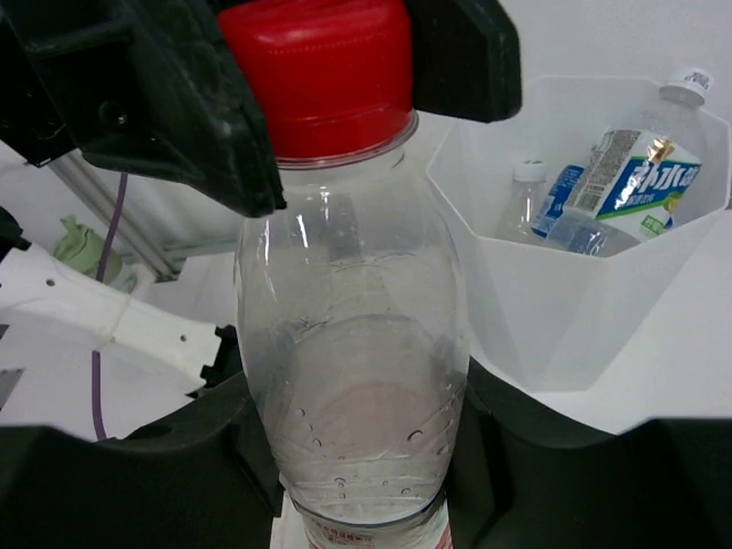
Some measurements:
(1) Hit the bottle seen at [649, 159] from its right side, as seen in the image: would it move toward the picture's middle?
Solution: Yes
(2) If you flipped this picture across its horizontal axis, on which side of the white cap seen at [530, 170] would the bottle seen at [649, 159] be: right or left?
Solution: Right
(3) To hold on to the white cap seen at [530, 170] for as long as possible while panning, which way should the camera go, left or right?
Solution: Right
